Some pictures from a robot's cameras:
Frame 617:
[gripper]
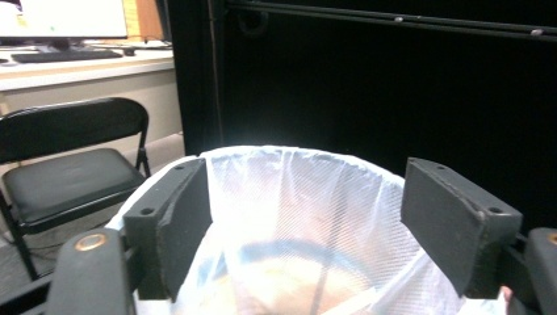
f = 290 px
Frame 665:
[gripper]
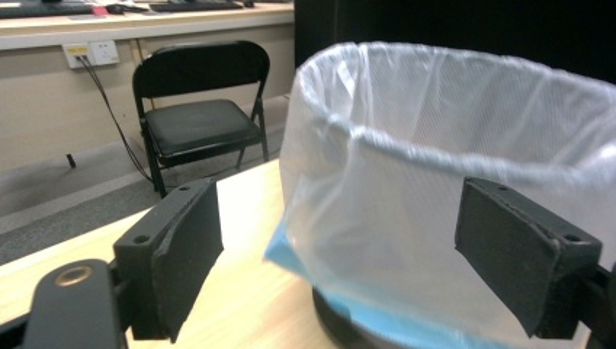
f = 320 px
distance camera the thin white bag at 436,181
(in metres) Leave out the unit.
0.15

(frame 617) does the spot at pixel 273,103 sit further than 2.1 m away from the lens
no

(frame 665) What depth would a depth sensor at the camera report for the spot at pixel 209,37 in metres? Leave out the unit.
1.51

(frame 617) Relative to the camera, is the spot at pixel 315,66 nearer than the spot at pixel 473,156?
no

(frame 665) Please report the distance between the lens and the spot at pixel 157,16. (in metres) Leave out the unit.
1.36

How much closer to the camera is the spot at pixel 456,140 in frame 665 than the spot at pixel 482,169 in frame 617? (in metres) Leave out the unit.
0.77

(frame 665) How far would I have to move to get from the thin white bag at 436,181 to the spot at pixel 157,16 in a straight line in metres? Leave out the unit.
1.56

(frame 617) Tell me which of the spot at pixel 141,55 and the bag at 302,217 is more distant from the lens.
spot at pixel 141,55

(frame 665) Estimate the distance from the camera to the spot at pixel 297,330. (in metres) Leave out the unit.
0.35

